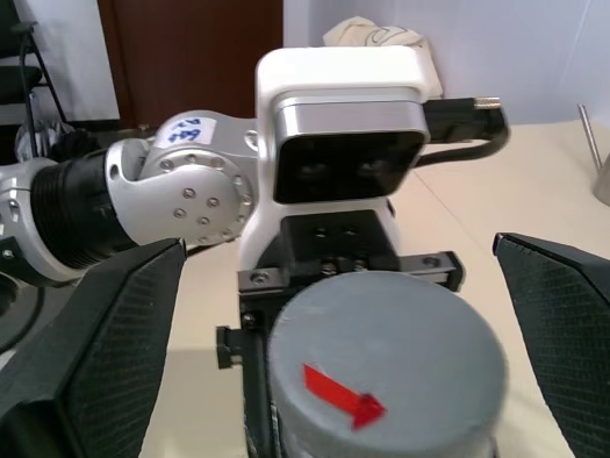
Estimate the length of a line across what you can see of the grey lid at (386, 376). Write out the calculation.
True size ≈ 4.0 cm
Edges: (270, 376), (504, 376)
Size in pixels = 504 - 270 = 234 px
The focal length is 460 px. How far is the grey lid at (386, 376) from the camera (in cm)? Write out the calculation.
Distance from the camera = focal length * true size / size in pixels = 460 * 4.0 / 234 = 7.9 cm
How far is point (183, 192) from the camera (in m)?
0.20
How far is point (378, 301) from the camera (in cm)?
9.2
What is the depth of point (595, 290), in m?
0.07
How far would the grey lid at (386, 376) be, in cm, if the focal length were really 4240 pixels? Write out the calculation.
Distance from the camera = focal length * true size / size in pixels = 4240 * 4.0 / 234 = 72.5 cm
